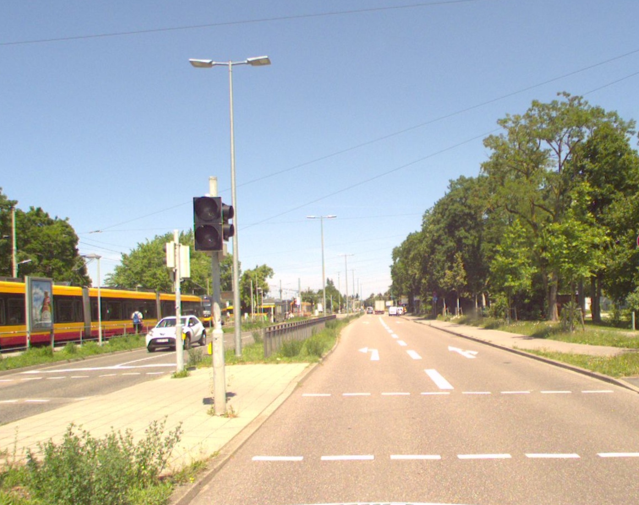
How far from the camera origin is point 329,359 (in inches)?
621

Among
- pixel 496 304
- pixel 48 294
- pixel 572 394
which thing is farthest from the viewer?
pixel 496 304

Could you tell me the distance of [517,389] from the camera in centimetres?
913

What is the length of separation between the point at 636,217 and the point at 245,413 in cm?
3122

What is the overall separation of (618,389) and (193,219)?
304 inches

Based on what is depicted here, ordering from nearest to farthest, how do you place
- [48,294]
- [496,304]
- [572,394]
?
[572,394], [48,294], [496,304]

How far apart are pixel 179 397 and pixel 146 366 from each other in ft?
26.9

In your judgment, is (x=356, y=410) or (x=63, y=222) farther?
(x=63, y=222)

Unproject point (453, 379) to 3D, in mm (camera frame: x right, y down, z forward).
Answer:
(2801, 2594, 10638)

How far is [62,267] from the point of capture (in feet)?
233

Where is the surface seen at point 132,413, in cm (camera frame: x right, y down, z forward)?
(-260, 225, 760)

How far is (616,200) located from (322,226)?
70.8ft

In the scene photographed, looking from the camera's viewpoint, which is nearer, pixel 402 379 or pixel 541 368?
pixel 402 379

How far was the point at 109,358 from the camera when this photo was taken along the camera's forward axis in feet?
70.8

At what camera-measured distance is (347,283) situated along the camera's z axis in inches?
2791

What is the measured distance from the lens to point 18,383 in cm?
1400

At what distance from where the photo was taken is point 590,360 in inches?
473

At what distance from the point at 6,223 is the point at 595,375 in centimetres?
6050

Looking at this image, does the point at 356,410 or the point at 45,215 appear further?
the point at 45,215

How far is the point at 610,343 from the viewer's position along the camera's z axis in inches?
644

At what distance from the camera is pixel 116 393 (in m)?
10.3

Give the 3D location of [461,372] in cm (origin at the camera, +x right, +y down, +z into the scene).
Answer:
(328, 270, 1173)

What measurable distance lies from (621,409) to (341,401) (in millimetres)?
4221
